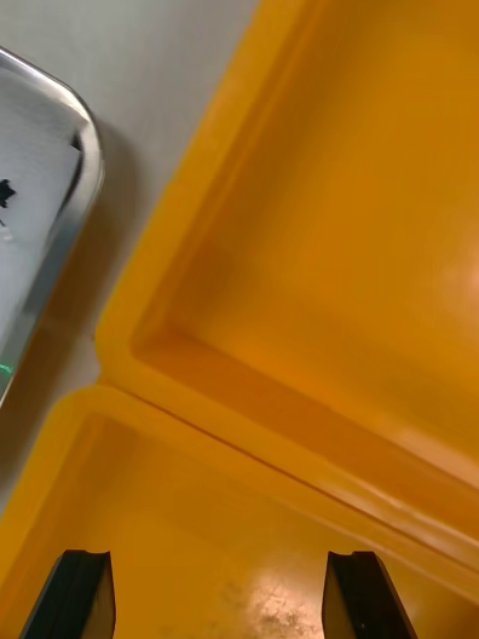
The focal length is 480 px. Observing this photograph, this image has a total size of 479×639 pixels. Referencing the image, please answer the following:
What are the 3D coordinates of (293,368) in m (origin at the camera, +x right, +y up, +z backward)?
(0.031, -0.029, -0.280)

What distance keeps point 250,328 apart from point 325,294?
0.046m

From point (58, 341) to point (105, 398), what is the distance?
0.271ft

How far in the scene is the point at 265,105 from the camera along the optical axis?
0.250m

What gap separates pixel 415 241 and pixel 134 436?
199 millimetres

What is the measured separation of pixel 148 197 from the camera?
264mm

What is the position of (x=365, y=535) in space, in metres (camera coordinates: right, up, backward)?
(0.062, -0.106, -0.232)

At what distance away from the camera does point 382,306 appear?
27.1cm

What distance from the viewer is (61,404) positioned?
218 mm

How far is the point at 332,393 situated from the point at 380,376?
1.16 inches

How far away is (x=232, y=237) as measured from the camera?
0.265 m

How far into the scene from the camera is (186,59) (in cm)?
24.8

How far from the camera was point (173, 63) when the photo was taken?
0.249 metres

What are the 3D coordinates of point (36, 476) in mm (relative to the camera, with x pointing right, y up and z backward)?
(-99, -77, -227)

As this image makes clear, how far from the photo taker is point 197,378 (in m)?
0.232

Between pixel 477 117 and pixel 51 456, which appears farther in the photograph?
pixel 477 117

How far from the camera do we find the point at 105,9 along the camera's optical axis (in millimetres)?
243

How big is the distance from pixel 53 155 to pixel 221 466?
184 mm

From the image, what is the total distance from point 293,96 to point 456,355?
0.169 meters

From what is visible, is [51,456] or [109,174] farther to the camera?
[109,174]

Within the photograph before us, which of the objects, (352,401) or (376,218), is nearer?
(376,218)
